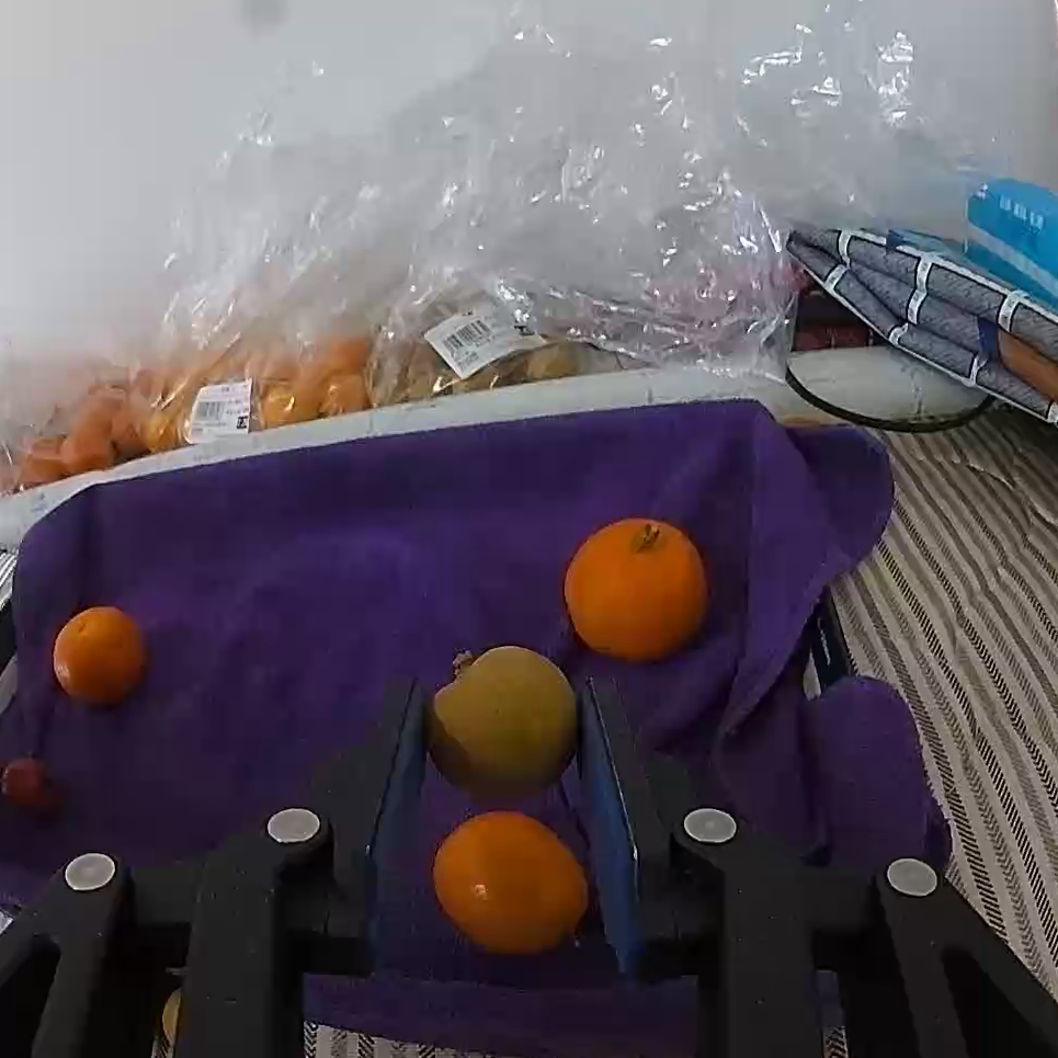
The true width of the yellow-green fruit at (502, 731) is 24 mm.
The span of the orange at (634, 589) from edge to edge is 43 mm.
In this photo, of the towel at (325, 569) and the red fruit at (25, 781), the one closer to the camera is the red fruit.
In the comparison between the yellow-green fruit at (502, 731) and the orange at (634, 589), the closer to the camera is the yellow-green fruit.
